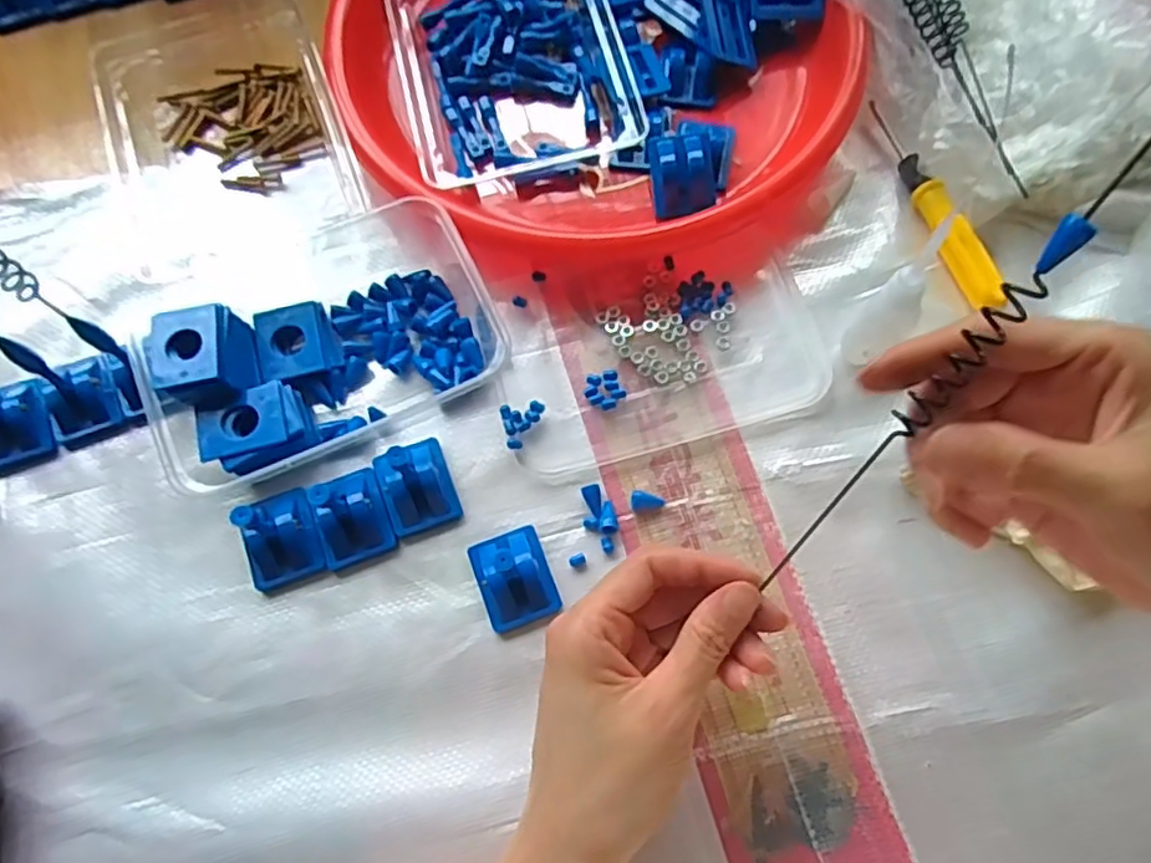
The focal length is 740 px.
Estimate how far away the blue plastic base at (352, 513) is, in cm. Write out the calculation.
Opposite edges: (336, 478), (365, 562)
Real size: about 4.3 cm
Size in the image = sqrt((365 - 336)^2 + (562 - 478)^2) = 89 px
Depth = focal length * real size / size in the image = 740 * 4.3 / 89 = 35.8 cm
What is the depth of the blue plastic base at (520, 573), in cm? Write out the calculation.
Opposite edges: (497, 536), (531, 625)
Real size: about 4.5 cm
Size in the image = sqrt((531 - 497)^2 + (625 - 536)^2) = 95 px
Depth = focal length * real size / size in the image = 740 * 4.5 / 95 = 35.1 cm
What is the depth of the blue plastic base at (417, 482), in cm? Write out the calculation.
Opposite edges: (401, 446), (431, 532)
Real size: about 4.4 cm
Size in the image = sqrt((431 - 401)^2 + (532 - 446)^2) = 91 px
Depth = focal length * real size / size in the image = 740 * 4.4 / 91 = 35.8 cm
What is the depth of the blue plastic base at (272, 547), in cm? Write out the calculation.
Opposite edges: (265, 498), (295, 584)
Real size: about 4.2 cm
Size in the image = sqrt((295 - 265)^2 + (584 - 498)^2) = 91 px
Depth = focal length * real size / size in the image = 740 * 4.2 / 91 = 34.2 cm
